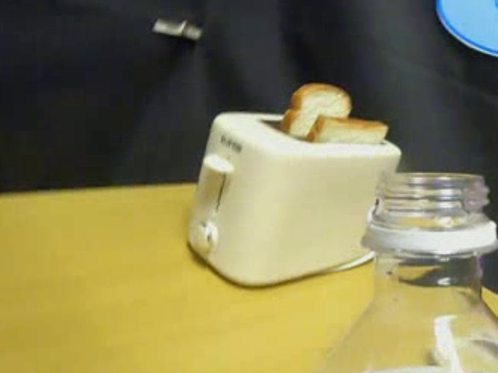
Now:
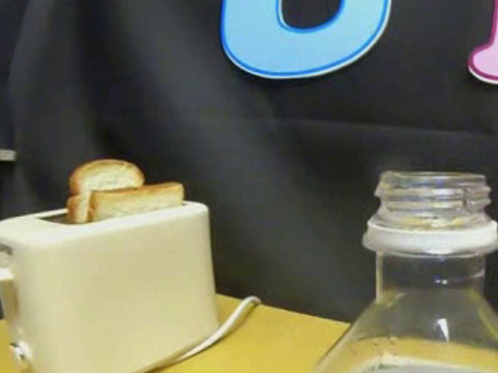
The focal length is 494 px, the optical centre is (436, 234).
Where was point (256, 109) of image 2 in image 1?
[449, 69]
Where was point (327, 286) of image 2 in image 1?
hidden
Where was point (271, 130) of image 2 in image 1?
[458, 93]
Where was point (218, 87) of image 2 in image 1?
[419, 37]
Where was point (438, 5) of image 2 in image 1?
out of view
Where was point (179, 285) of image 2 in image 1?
[354, 213]
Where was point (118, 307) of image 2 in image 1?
[301, 220]
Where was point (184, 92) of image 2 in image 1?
[388, 35]
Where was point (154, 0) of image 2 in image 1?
out of view
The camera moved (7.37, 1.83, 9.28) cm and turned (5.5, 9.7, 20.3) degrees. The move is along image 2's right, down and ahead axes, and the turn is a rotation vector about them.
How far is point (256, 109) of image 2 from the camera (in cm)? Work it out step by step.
In image 1: (449, 69)
Lens distortion: too large to triangulate
Depth by eye: about 66.5 cm
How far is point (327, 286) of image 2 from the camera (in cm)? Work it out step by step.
In image 1: hidden, so can't triangulate
Depth by eye: about 67.8 cm
